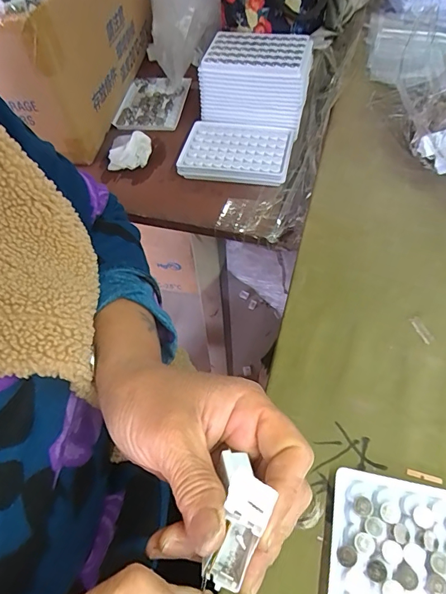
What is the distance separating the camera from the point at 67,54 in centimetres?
45.1

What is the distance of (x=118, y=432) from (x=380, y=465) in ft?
0.566

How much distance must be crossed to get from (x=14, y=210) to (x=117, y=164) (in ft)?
0.979

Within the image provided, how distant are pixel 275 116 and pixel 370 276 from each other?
0.883ft

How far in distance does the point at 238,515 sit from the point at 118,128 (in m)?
0.535

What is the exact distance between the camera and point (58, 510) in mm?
256

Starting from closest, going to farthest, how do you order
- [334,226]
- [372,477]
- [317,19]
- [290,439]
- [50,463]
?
[290,439], [50,463], [372,477], [334,226], [317,19]

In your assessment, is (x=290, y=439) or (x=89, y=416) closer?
(x=290, y=439)

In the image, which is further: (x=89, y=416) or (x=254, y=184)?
(x=254, y=184)

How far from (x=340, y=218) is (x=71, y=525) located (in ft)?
1.108

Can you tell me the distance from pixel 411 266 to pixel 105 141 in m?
0.422

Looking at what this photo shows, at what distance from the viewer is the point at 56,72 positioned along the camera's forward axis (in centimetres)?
44.9

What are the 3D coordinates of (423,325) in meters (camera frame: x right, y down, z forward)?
(0.157, 0.022, 0.327)

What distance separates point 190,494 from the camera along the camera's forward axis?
18.5 cm

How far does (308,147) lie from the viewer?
51.2 centimetres

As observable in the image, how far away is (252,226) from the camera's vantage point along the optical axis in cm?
45.8

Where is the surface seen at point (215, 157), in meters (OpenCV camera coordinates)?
(-0.009, -0.169, 0.503)

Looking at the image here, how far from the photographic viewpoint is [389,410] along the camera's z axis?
0.292 meters

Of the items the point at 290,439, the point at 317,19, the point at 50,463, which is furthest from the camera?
the point at 317,19

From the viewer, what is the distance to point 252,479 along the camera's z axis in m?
0.167

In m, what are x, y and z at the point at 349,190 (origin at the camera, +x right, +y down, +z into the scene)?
(0.130, -0.110, 0.431)

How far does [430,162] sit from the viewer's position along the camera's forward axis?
1.350ft

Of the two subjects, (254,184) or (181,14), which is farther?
(181,14)
